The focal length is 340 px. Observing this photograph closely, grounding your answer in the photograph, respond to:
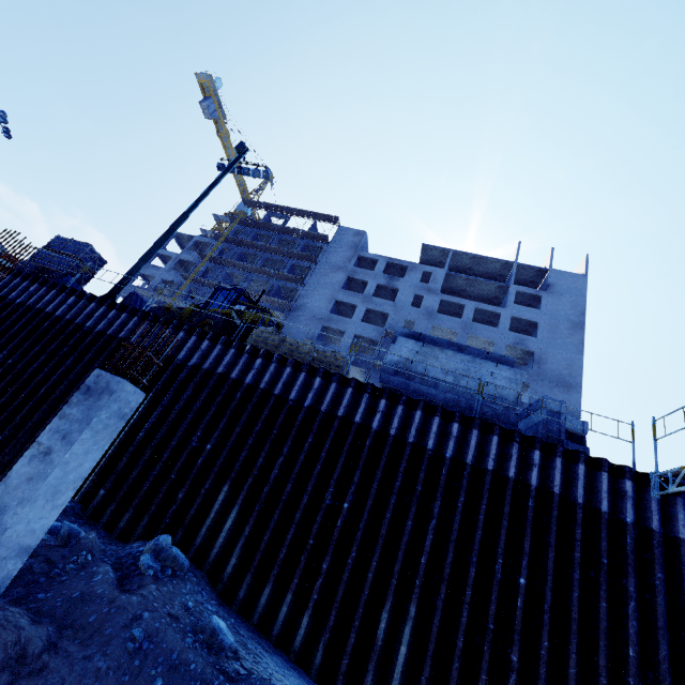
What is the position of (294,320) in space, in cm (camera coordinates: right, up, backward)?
(-571, 263, -4106)

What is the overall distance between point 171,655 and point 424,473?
5.86 meters

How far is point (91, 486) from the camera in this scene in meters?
9.00

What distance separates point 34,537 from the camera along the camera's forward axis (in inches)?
187

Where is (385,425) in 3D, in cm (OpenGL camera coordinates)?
(118, -226, -934)

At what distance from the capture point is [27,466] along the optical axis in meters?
4.79

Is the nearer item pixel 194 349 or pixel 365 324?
pixel 194 349

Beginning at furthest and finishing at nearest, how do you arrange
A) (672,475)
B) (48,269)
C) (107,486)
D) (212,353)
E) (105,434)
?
(48,269) > (212,353) > (107,486) > (672,475) > (105,434)

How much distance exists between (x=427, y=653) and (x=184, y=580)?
16.4ft

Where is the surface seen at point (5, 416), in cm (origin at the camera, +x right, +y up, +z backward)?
(-1011, -223, -1029)

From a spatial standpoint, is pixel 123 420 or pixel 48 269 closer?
pixel 123 420

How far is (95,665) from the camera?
4438mm

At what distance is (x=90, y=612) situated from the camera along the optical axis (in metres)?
5.09

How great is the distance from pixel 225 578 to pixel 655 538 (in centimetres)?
945

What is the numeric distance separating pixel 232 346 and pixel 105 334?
4733 millimetres

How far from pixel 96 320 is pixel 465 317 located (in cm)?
3557

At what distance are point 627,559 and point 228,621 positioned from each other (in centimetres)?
833

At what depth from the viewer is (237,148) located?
18094mm

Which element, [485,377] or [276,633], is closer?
[276,633]

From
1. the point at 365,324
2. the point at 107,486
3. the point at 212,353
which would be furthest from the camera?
the point at 365,324

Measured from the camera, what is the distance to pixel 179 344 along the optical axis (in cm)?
1125

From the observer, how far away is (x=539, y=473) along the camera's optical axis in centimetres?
834

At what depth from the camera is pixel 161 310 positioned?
53.4ft
